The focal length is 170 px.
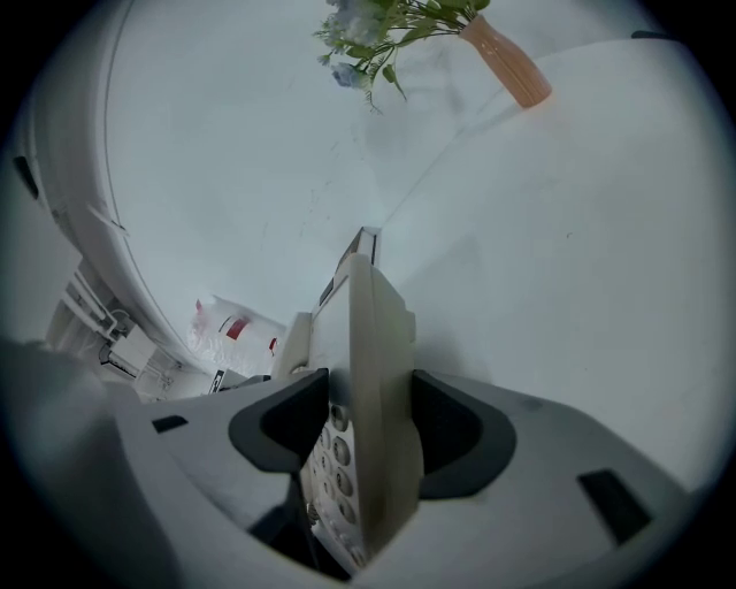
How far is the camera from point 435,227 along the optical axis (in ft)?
0.734

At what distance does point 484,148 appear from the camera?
18.2cm

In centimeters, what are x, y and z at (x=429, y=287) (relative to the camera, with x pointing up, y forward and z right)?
(0.3, 18.4, 6.7)

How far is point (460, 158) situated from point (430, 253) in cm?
19.9

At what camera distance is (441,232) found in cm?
20.6

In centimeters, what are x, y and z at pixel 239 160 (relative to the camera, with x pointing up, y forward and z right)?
(33.9, 32.9, -33.6)

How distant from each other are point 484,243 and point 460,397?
0.135 m

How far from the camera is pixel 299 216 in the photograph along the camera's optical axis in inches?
17.57

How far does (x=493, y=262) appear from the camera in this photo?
12.1 centimetres

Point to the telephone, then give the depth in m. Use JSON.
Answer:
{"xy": [369, 391], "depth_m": 0.072}

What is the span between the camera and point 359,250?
0.372 m

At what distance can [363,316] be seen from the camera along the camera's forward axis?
89mm

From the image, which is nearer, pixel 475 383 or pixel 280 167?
pixel 475 383

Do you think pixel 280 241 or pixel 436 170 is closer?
pixel 436 170

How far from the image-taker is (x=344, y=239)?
0.490 metres

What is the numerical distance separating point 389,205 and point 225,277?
746 mm

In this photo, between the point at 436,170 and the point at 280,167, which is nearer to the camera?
the point at 436,170

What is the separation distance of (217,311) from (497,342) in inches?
42.82
